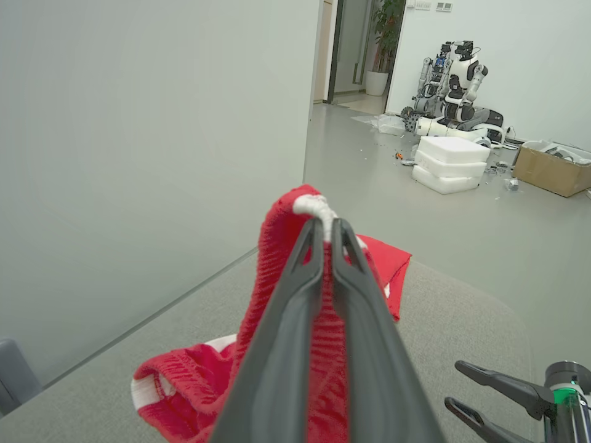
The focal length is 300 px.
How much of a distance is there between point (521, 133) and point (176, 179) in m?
3.251

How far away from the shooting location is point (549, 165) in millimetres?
1991

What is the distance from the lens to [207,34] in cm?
64.7

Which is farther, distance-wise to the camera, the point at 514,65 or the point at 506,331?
the point at 514,65

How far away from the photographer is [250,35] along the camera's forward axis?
73.6cm

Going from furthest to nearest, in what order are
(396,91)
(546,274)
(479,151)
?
(396,91) → (479,151) → (546,274)

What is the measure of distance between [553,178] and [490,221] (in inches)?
36.38

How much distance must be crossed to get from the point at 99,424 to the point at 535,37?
141.04 inches

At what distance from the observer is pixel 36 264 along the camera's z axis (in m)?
0.561

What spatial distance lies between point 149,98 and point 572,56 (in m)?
3.311

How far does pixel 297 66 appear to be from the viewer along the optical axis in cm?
92.0

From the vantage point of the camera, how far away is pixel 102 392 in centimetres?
35.3

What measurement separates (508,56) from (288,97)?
110.23 inches

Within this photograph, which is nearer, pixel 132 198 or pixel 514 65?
pixel 132 198

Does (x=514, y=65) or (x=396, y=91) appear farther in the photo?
(x=396, y=91)

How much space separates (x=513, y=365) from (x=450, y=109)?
2481 mm

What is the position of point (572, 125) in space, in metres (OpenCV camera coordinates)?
(2.483, -0.859, 2.417)

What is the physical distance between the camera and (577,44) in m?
2.183

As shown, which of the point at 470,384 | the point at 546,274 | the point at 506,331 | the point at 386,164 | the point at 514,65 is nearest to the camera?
the point at 470,384

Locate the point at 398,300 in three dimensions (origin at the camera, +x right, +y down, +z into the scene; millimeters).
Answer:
(177, 135, 505)

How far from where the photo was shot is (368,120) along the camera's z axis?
332.2 centimetres

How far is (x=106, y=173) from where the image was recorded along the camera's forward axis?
0.600 m

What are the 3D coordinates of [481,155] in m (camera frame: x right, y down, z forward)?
(1.202, -0.429, 1.825)
